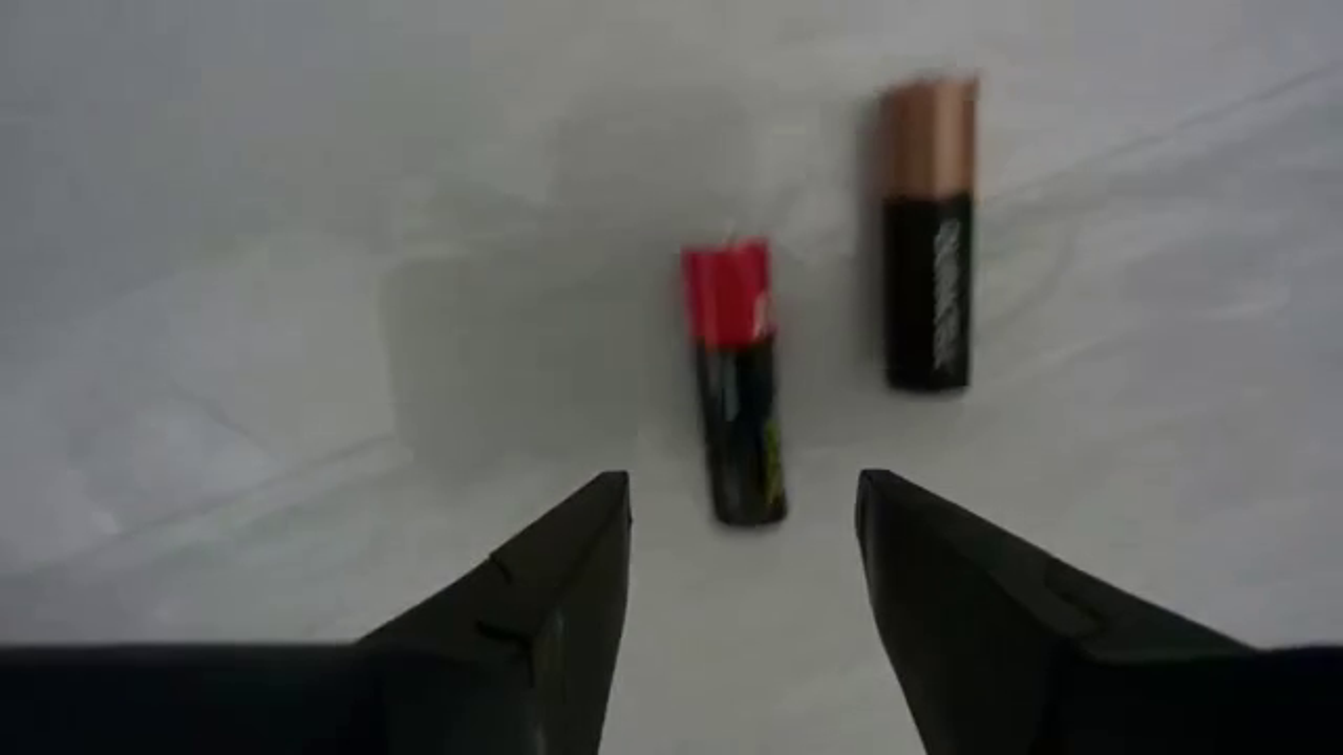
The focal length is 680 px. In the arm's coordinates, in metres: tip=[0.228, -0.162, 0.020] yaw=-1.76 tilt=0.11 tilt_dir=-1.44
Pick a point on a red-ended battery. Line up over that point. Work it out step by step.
Red-ended battery: at (725, 269)
Spot straight below the gripper: (724, 465)
Error right in the picture ~ 0.000 m
Error up in the picture ~ 0.036 m
Picture right, in the arm's axes = (cos(yaw), sin(yaw)) = (cos(-1.76), sin(-1.76)) = (-0.188, -0.982)
Picture up, in the arm's axes = (-sin(yaw), cos(yaw)) = (0.982, -0.188)
Move = error right * picture right + error up * picture up = 0.000 * (-0.188, -0.982) + 0.036 * (0.982, -0.188) = (0.035, -0.007) m
Target = tip + move = (0.228, -0.162) + (0.035, -0.007) = (0.263, -0.169) m
Length of the move = sqrt(0.035**2 + (-0.007)**2) = 0.036 m
Lined up before moving (within 0.02 m)? 0.036 >= 0.02, so no
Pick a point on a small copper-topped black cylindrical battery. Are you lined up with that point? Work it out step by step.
Small copper-topped black cylindrical battery: at (926, 154)
Spot straight below the gripper: (724, 465)
Error right in the picture ~ 0.034 m
Error up in the picture ~ 0.053 m
Picture right, in the arm's axes = (cos(yaw), sin(yaw)) = (cos(-1.76), sin(-1.76)) = (-0.188, -0.982)
Picture up, in the arm's axes = (-sin(yaw), cos(yaw)) = (0.982, -0.188)
Move = error right * picture right + error up * picture up = 0.034 * (-0.188, -0.982) + 0.053 * (0.982, -0.188) = (0.046, -0.043) m
Target = tip + move = (0.228, -0.162) + (0.046, -0.043) = (0.274, -0.205) m
Length of the move = sqrt(0.046**2 + (-0.043)**2) = 0.063 m
Lined up (within 0.02 m)? 0.063 >= 0.02, so no
